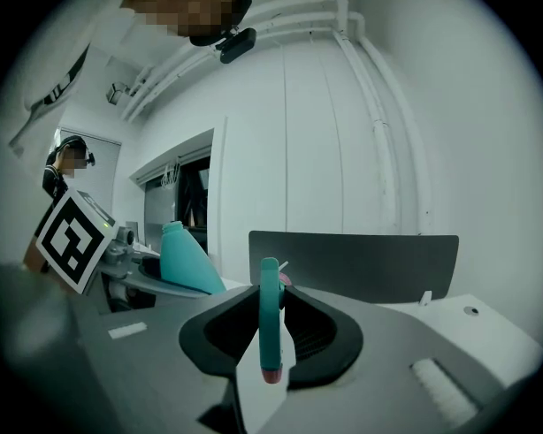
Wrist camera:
1. Which is more close to camera, point [332, 181] or point [166, 178]?
point [332, 181]
2. Is distance camera to point [344, 260] smaller than 80 centimetres? Reply YES or NO.
YES
3. Please report the distance between the lens and point [267, 232]. Report lengths in cm. A rough figure will do. Digits only.
48
4. Which is nearest the camera out of point [235, 116] and point [329, 239]?
point [329, 239]
5. Quick check: how far is point [166, 178] from point [329, 239]? Report lengths in cm. A rough figure will do. Digits only.
174
6. What's the range from the camera to point [205, 276]? Report lengths in cm. A rough figure will do. Digits only.
14
7. Find the distance between point [235, 116] and point [267, 232]. Report lengths in cm. A rough figure will do. Digits only.
92
